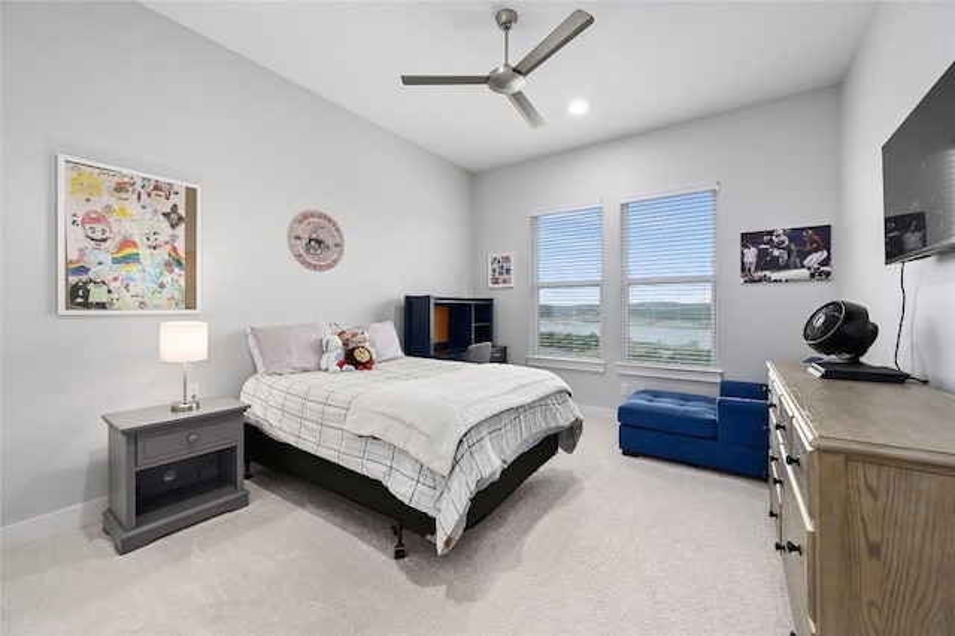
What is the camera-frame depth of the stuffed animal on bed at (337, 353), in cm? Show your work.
Opposite edges: (334, 333), (334, 372)
Physical size parallel to the image plane ≈ 31.0 cm
Size in the image = 372 − 333 = 39 px
Focal length ≈ 380 px
Distance from the camera = focal length × physical size ÷ size in the image = 380 × 31.0 ÷ 39 = 302.1 cm
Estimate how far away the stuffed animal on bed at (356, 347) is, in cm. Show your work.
Opposite edges: (356, 329), (356, 369)
Physical size parallel to the image plane ≈ 33.2 cm
Size in the image = 369 − 329 = 40 px
Distance from the camera = focal length × physical size ÷ size in the image = 380 × 33.2 ÷ 40 = 315.4 cm
